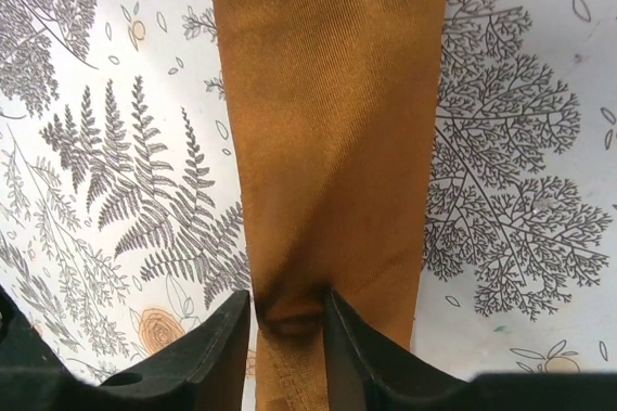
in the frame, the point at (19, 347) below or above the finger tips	Below.
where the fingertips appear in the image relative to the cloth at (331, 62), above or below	Below.
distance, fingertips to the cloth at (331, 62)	3.1 inches.
